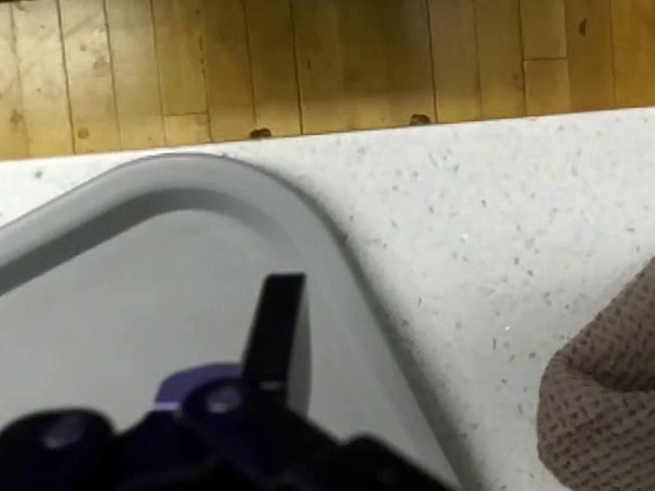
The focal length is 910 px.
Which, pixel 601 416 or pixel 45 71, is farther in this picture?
pixel 45 71

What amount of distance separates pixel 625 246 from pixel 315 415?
12.6 centimetres

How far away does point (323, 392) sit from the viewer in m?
0.327

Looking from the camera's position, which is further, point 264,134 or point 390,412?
point 264,134

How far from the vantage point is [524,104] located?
1.172 meters

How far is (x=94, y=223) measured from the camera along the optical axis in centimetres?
31.0

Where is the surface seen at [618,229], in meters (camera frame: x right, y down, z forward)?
(0.104, -0.006, 0.319)

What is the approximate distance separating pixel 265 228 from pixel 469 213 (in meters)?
0.072

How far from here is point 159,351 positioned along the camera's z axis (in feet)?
1.074

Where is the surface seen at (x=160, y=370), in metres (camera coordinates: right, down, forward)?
(-0.058, 0.044, 0.329)

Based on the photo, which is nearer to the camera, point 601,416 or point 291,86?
point 601,416

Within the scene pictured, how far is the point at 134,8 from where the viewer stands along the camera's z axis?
3.821ft

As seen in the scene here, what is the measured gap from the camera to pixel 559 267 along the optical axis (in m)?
0.322

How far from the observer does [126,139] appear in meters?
1.191

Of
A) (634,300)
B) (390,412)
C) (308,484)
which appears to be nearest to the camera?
(308,484)

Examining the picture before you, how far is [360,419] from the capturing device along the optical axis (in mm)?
327

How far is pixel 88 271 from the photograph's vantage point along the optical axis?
32.4cm

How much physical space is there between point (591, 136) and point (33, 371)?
0.213 metres

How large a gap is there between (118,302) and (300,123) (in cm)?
87.6

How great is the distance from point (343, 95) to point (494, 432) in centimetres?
88.5

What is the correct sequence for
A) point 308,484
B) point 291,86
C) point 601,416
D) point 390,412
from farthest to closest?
point 291,86
point 390,412
point 601,416
point 308,484

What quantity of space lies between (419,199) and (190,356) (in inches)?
3.86

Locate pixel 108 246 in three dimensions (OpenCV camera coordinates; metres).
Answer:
(-0.076, 0.000, 0.322)
